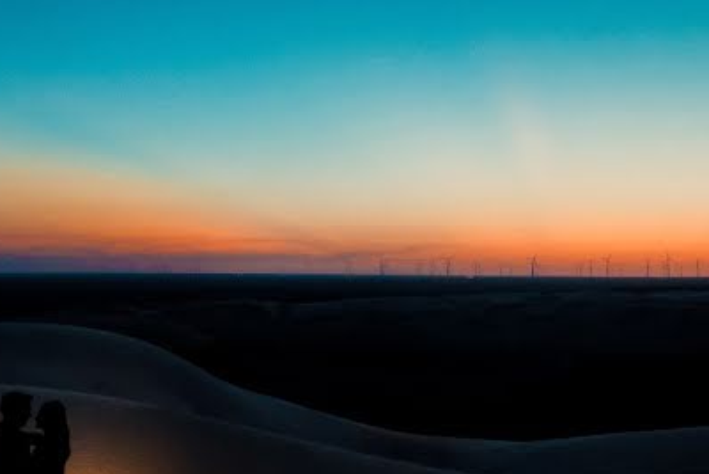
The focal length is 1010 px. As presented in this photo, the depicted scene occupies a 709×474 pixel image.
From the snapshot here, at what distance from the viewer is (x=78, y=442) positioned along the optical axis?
15804mm

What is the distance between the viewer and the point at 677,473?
23.4 meters

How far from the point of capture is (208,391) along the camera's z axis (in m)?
32.2

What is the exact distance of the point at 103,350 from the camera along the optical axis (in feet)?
114

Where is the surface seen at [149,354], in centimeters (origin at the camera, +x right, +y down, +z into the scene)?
(-660, 377, 3453)

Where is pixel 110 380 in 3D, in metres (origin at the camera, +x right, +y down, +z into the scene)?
(-7.03, 4.14, 31.08)

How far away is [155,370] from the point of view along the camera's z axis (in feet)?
108

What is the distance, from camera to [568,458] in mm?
26568

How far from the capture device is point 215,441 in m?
16.5

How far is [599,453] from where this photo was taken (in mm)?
26436

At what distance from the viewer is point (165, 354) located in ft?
115

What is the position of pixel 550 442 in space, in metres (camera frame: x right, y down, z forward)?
(5.63, 5.85, 29.13)
